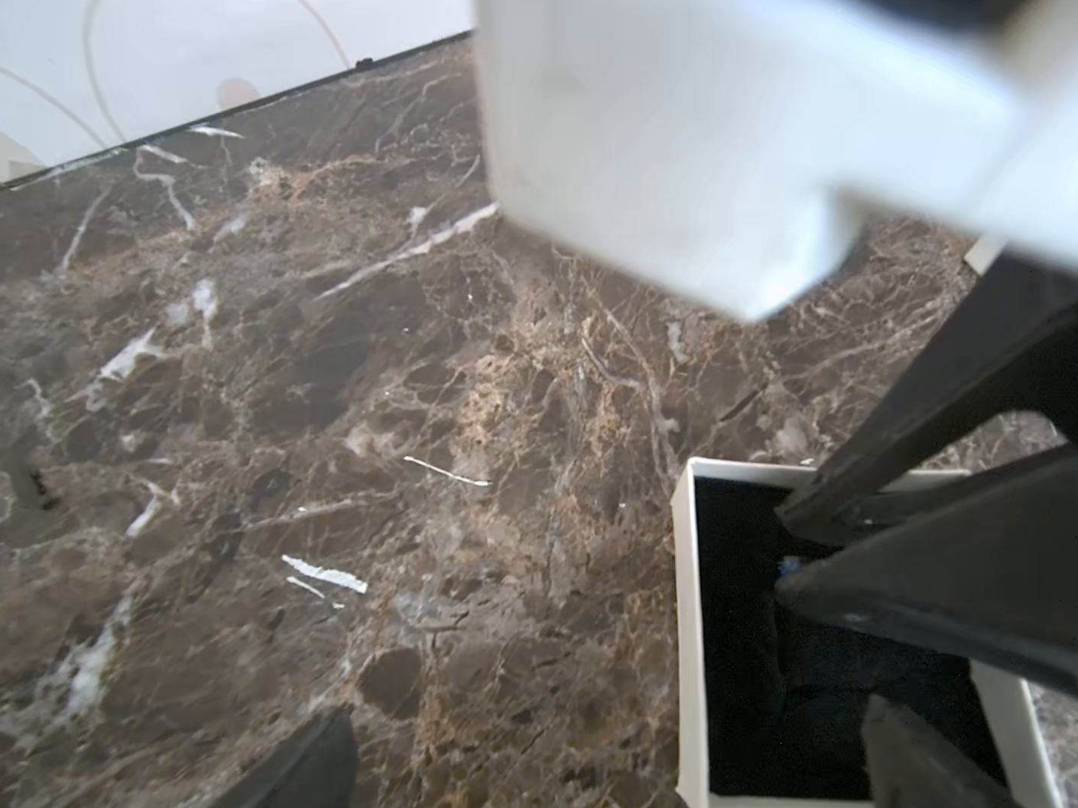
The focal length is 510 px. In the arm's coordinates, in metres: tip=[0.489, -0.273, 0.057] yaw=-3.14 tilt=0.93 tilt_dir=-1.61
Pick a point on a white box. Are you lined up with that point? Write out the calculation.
White box: pixel (1017, 752)
Spot straight below the gripper: (601, 725)
Gap right in the image ≈ 0.086 m
Gap up in the image ≈ -0.004 m
Image right, in the arm's axes = (cos(yaw), sin(yaw)) = (cos(-3.14), sin(-3.14)) = (-1.000, -0.002)
Image up, in the arm's axes = (-sin(yaw), cos(yaw)) = (0.002, -1.000)
Move = gap right * image right + gap up * image up = 0.086 * (-1.000, -0.002) + (-0.004) * (0.002, -1.000) = (-0.086, 0.004) m
New position = tip + move = (0.489, -0.273) + (-0.086, 0.004) = (0.403, -0.269) m
Length of the move = sqrt((-0.086)^2 + 0.004^2) = 0.086 m
Lined up (within 0.02 m)? 0.086 >= 0.02, so no
